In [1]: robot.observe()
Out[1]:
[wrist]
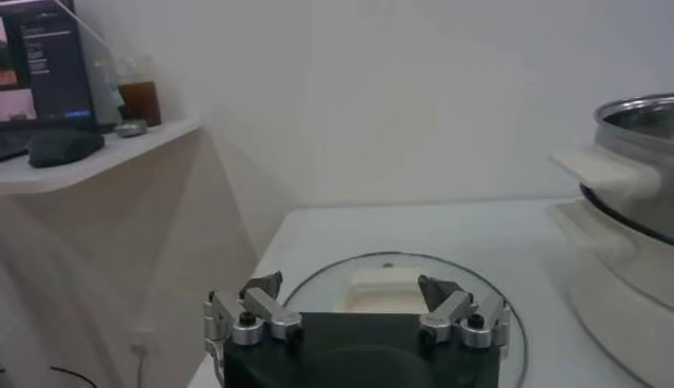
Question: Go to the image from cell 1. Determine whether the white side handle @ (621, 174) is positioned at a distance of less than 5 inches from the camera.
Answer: No

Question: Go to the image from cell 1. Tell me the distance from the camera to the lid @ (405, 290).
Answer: 15.4 inches

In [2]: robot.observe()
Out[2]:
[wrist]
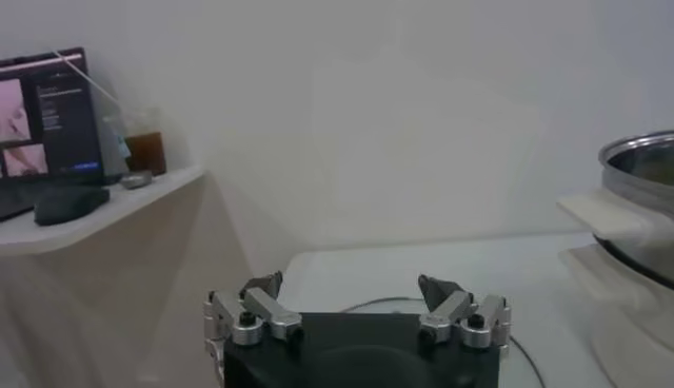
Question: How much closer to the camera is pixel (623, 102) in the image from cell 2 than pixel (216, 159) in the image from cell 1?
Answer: 6.4 inches

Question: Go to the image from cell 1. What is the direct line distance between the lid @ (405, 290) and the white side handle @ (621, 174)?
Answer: 8.9 inches

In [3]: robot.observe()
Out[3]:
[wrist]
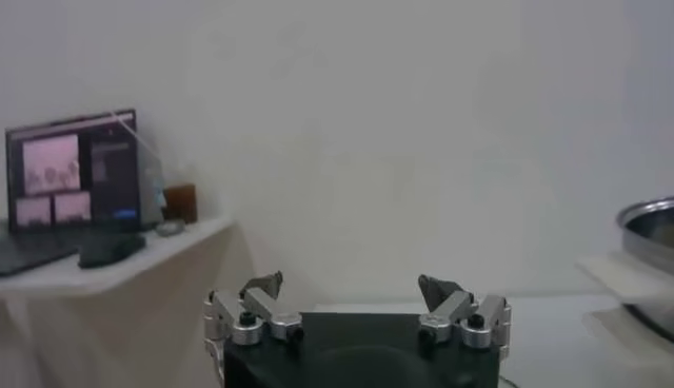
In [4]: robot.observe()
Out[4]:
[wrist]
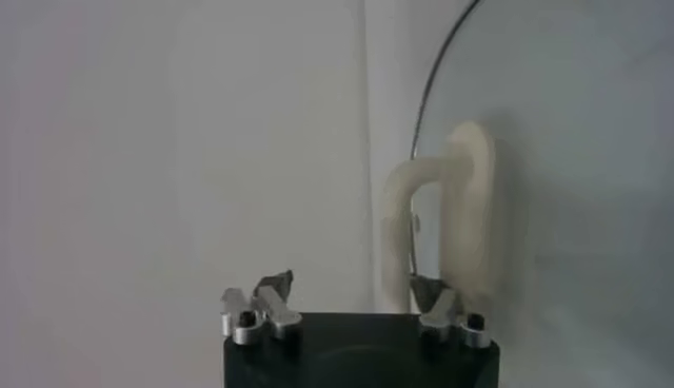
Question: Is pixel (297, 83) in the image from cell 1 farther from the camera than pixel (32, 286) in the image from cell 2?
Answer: No

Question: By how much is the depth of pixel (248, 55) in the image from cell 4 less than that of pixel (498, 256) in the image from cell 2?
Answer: 4.9 inches

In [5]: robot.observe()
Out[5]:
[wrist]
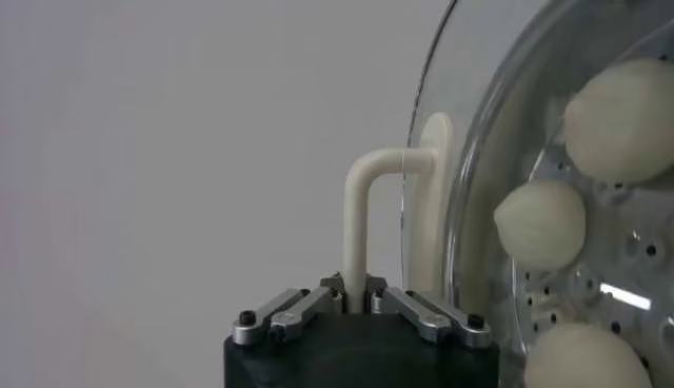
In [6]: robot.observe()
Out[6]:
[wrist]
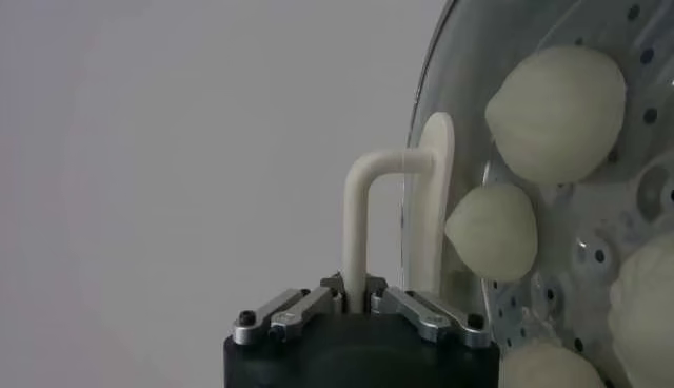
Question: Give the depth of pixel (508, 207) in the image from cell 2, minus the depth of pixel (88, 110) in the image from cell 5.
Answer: 3.9 inches

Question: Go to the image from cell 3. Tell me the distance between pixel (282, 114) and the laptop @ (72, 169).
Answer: 19.9 inches

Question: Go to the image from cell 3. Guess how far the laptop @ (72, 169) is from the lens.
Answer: 30.4 inches

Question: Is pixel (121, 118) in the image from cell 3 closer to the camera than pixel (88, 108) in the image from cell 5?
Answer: No

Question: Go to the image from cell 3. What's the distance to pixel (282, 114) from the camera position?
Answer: 27.5 inches

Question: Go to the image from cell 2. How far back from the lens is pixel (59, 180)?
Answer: 27.4 inches

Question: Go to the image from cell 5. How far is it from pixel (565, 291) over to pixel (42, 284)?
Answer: 29.5 inches

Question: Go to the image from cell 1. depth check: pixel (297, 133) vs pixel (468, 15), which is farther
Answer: Pixel (297, 133)

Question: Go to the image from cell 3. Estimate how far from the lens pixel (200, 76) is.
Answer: 28.5 inches

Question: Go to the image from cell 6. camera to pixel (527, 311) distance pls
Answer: 9.9 inches

